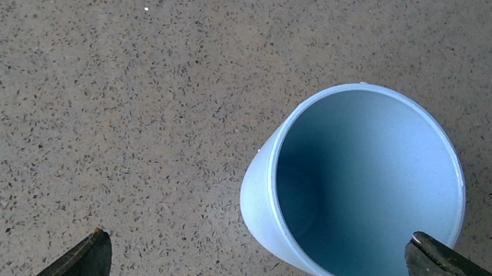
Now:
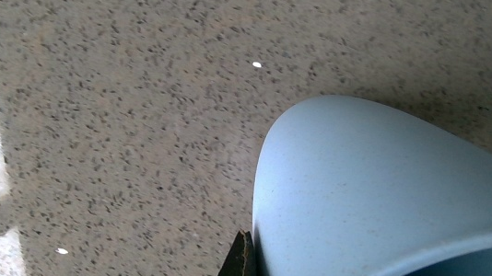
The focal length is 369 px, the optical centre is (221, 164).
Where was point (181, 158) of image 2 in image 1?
[202, 215]
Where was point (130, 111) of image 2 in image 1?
[167, 177]
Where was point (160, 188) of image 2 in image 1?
[184, 238]
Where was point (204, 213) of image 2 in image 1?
[217, 262]
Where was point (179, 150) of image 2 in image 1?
[201, 209]
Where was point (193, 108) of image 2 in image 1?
[213, 178]
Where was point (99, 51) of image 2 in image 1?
[149, 133]
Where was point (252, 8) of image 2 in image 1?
[257, 114]
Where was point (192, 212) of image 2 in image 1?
[208, 260]
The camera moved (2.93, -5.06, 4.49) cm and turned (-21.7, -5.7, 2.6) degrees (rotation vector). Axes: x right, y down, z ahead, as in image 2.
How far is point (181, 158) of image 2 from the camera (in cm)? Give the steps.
In image 1: (202, 215)
Lens distortion: small
Without the rotation = (202, 215) rotated by (21.7, 5.7, -2.6) degrees = (238, 73)
Shift in y = 73 - 158 = -85 px
Pixels from centre = 73 - 164 = -91 px
Depth = (focal length * move down - pixels from centre * move ahead) / shift = (369 * (-5.06) - (-91) * 4.49) / (-85) = (-1867.14 - (-408.59)) / (-85) = -1458.55 / (-85) = 17.2 cm
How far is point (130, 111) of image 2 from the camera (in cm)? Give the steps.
In image 1: (167, 177)
Lens distortion: small
Without the rotation = (167, 177) rotated by (21.7, 5.7, -2.6) degrees = (200, 34)
Shift in y = 34 - 111 = -77 px
Pixels from centre = 34 - 164 = -130 px
Depth = (focal length * move down - pixels from centre * move ahead) / shift = (369 * (-5.06) - (-130) * 4.49) / (-77) = (-1867.14 - (-583.7)) / (-77) = -1283.44 / (-77) = 16.7 cm
